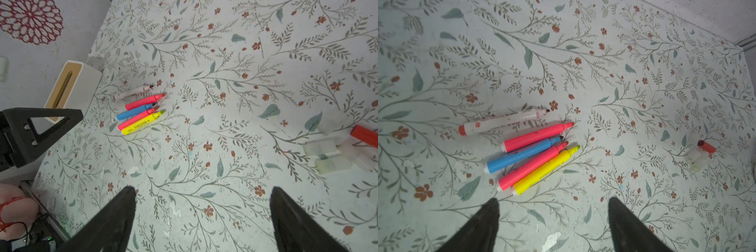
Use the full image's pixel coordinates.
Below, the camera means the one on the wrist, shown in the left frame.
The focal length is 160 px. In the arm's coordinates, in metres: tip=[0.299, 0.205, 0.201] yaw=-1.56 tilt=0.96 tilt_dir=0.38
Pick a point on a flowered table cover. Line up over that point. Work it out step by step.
Flowered table cover: at (223, 138)
Spot straight below the gripper: (258, 184)
Gap right in the image ≈ -0.049 m
Gap up in the image ≈ 0.070 m
Image right, in the arm's axes = (cos(yaw), sin(yaw)) = (cos(-1.56), sin(-1.56)) = (0.011, -1.000)
Image up, in the arm's axes = (-sin(yaw), cos(yaw)) = (1.000, 0.011)
Move = gap right × image right + gap up × image up = -0.049 × (0.011, -1.000) + 0.070 × (1.000, 0.011) = (0.069, 0.050) m
Target = tip + move = (0.299, 0.205) + (0.069, 0.050) = (0.368, 0.255) m
Distance to move = √(0.069² + 0.050²) = 0.085 m
Lined up to begin with (within 0.02 m)? 0.085 ≥ 0.02, so no
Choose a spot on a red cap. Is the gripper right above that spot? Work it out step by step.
Red cap: at (373, 141)
Spot straight below the gripper: (258, 184)
Gap right in the image ≈ 0.142 m
Gap up in the image ≈ 0.044 m
Image right, in the arm's axes = (cos(yaw), sin(yaw)) = (cos(-1.56), sin(-1.56)) = (0.011, -1.000)
Image up, in the arm's axes = (-sin(yaw), cos(yaw)) = (1.000, 0.011)
Move = gap right × image right + gap up × image up = 0.142 × (0.011, -1.000) + 0.044 × (1.000, 0.011) = (0.046, -0.142) m
Target = tip + move = (0.299, 0.205) + (0.046, -0.142) = (0.345, 0.063) m
Distance to move = √(0.046² + (-0.142)²) = 0.149 m
Lined up (within 0.02 m)? 0.149 ≥ 0.02, so no
